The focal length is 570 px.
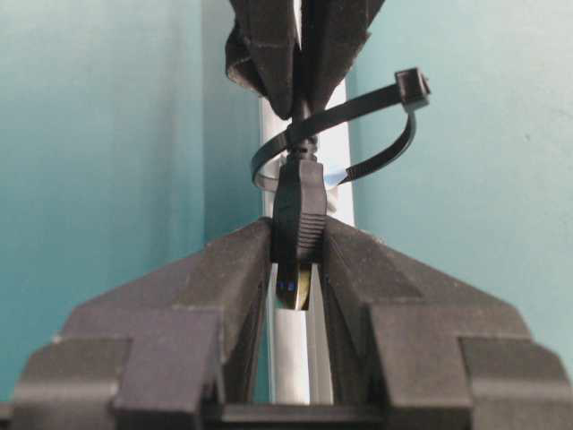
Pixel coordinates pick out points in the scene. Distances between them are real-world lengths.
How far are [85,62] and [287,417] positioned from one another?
18.6 cm

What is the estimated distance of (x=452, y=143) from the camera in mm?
225

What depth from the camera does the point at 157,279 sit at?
0.309 feet

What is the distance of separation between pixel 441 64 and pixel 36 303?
18.0 centimetres

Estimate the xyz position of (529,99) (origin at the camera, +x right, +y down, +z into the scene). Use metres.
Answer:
(0.103, -0.045, 0.231)

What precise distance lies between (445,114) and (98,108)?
13.5 centimetres

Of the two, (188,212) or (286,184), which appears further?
(188,212)

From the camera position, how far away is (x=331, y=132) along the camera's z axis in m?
0.191

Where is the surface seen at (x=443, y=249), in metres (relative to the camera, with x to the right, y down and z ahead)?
(0.064, 0.015, 0.217)

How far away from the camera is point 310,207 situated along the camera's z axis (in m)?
0.140

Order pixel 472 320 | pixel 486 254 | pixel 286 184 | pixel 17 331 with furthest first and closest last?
pixel 486 254
pixel 17 331
pixel 286 184
pixel 472 320

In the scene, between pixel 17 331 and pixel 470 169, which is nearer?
pixel 17 331

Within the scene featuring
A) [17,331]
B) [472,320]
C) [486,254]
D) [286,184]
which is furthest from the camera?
[486,254]

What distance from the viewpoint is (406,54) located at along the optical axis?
23.1cm

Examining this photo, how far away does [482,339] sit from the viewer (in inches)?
2.85

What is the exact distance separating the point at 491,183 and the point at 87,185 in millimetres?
155

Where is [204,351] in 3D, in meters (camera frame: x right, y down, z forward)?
(-0.009, 0.017, 0.071)

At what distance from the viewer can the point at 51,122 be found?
21.2 centimetres

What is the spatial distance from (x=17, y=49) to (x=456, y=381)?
8.21 inches

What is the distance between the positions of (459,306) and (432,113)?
6.35 inches

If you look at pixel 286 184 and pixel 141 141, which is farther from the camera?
pixel 141 141

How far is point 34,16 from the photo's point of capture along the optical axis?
220 millimetres

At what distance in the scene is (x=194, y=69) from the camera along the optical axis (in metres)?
0.221
